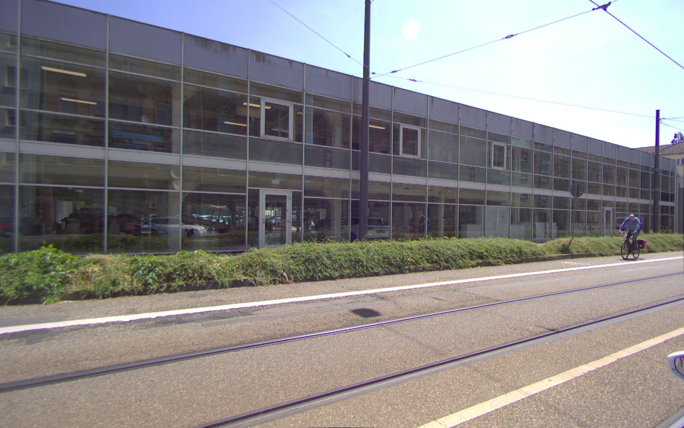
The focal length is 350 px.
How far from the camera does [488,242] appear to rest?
12303 millimetres

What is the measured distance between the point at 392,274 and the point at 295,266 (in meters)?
2.56

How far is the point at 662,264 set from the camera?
11892mm

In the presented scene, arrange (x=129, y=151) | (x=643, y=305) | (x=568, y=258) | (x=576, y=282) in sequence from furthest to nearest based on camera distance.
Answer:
(x=568, y=258), (x=129, y=151), (x=576, y=282), (x=643, y=305)

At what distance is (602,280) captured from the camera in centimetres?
868

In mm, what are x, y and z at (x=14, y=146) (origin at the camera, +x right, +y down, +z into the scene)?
(-8999, -1837, 9543)

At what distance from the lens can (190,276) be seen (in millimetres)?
7338

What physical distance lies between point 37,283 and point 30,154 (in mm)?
6136

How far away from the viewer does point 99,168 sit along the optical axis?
1141cm

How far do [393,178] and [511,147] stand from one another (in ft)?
35.8

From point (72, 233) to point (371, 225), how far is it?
1279 centimetres

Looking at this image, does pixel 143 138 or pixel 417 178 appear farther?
pixel 417 178

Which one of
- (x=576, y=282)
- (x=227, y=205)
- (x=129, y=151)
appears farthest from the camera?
(x=227, y=205)

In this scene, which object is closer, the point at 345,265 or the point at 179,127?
the point at 345,265

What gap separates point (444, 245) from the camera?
11.1 metres

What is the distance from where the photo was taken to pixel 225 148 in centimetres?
1219

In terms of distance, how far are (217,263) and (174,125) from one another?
698cm

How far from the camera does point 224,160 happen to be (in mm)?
12186

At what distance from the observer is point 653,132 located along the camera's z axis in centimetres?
3016

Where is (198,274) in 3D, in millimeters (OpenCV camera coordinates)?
(-3062, 1172, 7351)

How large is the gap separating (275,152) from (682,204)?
42.6 m

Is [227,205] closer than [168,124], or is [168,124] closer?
[168,124]

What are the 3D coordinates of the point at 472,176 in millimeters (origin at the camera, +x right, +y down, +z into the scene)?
(6954, -2129, 19122)
